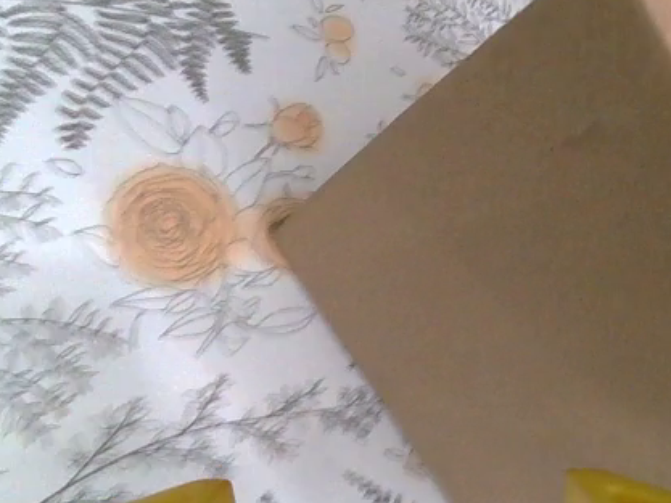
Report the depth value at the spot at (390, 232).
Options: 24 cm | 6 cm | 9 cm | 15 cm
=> 15 cm
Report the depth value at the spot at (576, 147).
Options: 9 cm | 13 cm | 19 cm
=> 9 cm
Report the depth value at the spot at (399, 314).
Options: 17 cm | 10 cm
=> 17 cm
